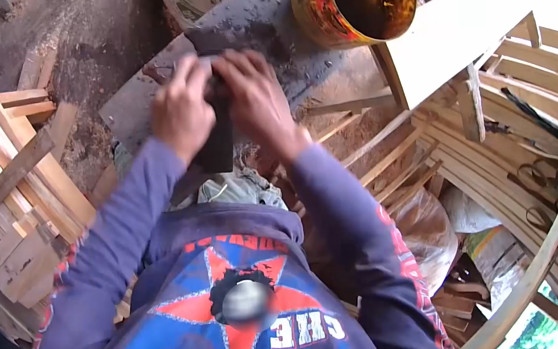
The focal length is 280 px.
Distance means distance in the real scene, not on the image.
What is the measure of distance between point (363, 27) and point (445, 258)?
177.8cm

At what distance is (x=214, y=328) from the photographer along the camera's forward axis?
0.25m

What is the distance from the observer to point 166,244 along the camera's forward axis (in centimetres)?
43.4

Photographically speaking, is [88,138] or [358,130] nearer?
[88,138]

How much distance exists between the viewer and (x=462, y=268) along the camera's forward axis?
207.2 cm

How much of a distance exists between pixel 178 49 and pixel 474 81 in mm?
922

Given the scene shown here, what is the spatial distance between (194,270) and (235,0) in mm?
419

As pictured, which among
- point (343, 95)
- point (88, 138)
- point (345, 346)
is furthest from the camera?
point (343, 95)

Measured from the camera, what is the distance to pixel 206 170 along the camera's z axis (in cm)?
44.3

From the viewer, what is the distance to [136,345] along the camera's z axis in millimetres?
201

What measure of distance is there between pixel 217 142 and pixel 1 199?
0.79 metres

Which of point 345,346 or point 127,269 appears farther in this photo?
point 127,269

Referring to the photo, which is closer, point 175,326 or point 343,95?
point 175,326

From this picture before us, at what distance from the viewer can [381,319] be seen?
261 mm

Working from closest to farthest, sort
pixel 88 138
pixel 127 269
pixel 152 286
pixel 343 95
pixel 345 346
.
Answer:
pixel 345 346 < pixel 127 269 < pixel 152 286 < pixel 88 138 < pixel 343 95

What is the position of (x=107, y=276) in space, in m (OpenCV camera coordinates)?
(-0.201, 0.132, 0.272)

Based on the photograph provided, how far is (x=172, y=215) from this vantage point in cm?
48.6

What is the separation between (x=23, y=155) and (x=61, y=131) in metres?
0.58

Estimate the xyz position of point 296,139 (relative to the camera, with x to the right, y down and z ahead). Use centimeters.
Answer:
(2.4, -4.7, 37.0)

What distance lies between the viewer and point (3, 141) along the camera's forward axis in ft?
1.81

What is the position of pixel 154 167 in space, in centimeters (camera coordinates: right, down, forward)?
(-15.4, -0.6, 31.9)

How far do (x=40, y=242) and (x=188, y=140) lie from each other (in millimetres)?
626

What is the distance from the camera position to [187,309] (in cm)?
26.4
